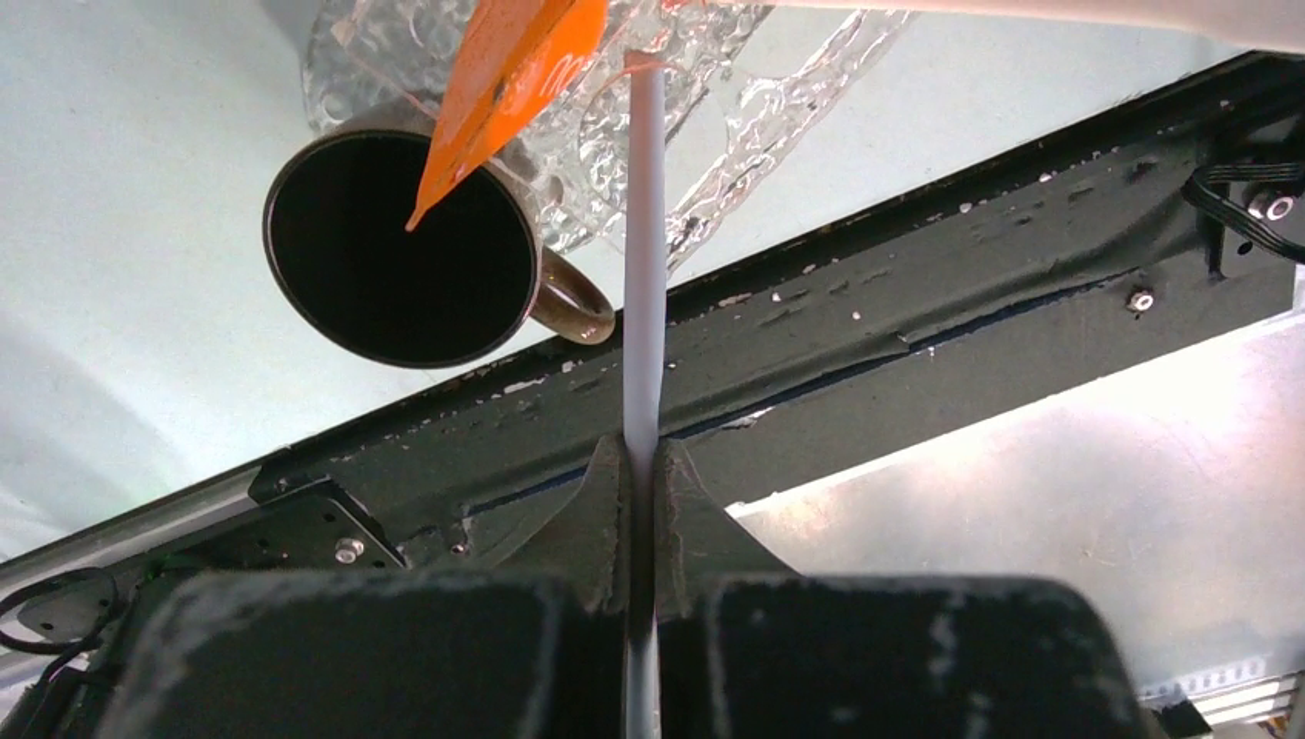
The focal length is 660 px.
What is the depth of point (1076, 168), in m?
0.262
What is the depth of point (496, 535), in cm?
34.8
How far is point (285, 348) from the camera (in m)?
0.282
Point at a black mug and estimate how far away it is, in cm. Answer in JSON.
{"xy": [419, 296], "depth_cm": 20.2}
